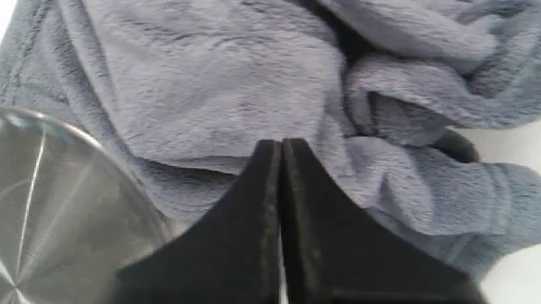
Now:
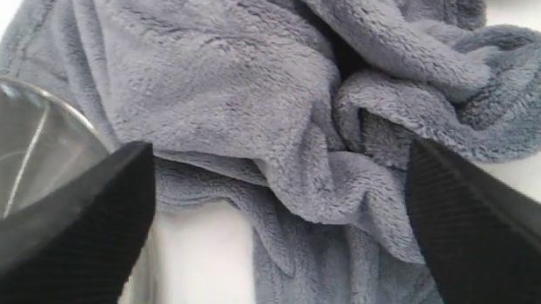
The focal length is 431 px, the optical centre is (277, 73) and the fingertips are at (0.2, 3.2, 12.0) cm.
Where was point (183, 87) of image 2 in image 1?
[194, 93]
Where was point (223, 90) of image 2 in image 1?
[235, 91]
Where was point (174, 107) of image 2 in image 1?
[187, 115]
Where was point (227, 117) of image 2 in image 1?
[241, 117]
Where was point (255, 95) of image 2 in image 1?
[267, 92]
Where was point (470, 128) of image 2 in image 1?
[482, 98]
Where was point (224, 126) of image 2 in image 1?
[239, 126]
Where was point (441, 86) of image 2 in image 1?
[450, 60]
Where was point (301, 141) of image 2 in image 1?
[318, 132]
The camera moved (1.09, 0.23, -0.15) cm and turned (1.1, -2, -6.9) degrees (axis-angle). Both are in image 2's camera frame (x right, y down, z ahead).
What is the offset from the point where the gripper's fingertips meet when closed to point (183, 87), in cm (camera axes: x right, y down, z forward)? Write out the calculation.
In image 1: (194, 93)
Lens distortion: small
Without the rotation = (194, 93) rotated by (-1.1, 2, 6.9) degrees = (207, 92)
Disparity in x = 207 - 183 = 24 px
Pixels from centre = 207 - 277 = -70 px
Depth = (focal length * move right - pixels from centre * move ahead) / disparity = (431 * 1.09 - (-70) * (-0.15)) / 24 = (469.79 - 10.5) / 24 = 459.29 / 24 = 19.1 cm
Right of the camera = (x - centre x) * depth / focal length = (183 - 277) * 19.1 / 431 = -4.2 cm
Down from the camera = (y - centre y) * depth / focal length = (87 - 73) * 19.1 / 431 = 0.6 cm
From the fingertips = (right, down, depth) - fingertips = (-4.2, 0.6, 19.1) - (0.2, 3.2, 12.0) = (-4.4, -2.6, 7.1) cm
Between the fingers? no
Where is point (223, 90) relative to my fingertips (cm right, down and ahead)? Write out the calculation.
In image 1: (235, 91)
Lens distortion: small
Without the rotation = (235, 91) rotated by (-1.1, 2, 6.9) degrees = (248, 95)
Disparity in x = 248 - 223 = 25 px
Pixels from centre = 248 - 277 = -29 px
Depth = (focal length * move right - pixels from centre * move ahead) / disparity = (431 * 1.09 - (-29) * (-0.15)) / 25 = (469.79 - 4.35) / 25 = 465.44 / 25 = 18.6 cm
Right of the camera = (x - centre x) * depth / focal length = (223 - 277) * 18.6 / 431 = -2.3 cm
Down from the camera = (y - centre y) * depth / focal length = (90 - 73) * 18.6 / 431 = 0.7 cm
From the fingertips = (right, down, depth) - fingertips = (-2.3, 0.7, 18.6) - (0.2, 3.2, 12.0) = (-2.5, -2.5, 6.6) cm
Between the fingers? no
